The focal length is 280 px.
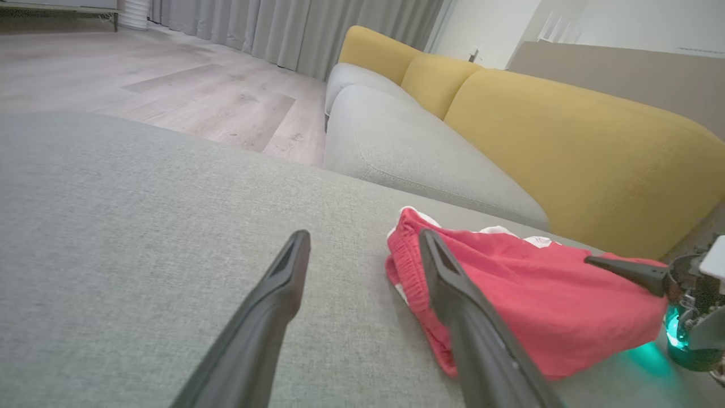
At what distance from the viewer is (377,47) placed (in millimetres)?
2445

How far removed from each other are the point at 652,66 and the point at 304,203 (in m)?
1.318

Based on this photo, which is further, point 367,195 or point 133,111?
point 133,111

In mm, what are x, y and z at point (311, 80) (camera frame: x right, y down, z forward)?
(-560, -1490, 3027)

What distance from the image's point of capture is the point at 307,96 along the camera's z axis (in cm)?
237.8

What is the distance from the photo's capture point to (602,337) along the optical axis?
0.185 m

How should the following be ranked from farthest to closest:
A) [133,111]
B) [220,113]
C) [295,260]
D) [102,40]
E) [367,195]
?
[102,40] → [220,113] → [133,111] → [367,195] → [295,260]

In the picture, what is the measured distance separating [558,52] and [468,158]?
1046mm

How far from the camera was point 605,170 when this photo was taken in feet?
2.179

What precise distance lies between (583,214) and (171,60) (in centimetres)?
248.7

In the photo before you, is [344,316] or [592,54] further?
[592,54]

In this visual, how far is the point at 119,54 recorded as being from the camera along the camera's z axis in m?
1.602

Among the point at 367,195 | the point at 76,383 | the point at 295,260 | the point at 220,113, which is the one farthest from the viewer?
the point at 220,113

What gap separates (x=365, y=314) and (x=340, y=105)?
1130 mm

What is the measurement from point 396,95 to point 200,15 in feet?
9.022

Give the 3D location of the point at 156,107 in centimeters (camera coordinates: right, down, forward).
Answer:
(-92.0, -48.7, 120.8)

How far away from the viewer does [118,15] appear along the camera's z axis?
2109 millimetres

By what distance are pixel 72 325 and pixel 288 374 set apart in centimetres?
10.6

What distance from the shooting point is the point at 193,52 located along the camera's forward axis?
7.499ft

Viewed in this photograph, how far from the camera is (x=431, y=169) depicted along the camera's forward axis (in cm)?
63.1

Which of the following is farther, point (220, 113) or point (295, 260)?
point (220, 113)

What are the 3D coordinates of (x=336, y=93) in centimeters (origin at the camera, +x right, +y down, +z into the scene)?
(-14.6, -70.4, 157.9)

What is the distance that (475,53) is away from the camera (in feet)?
6.784
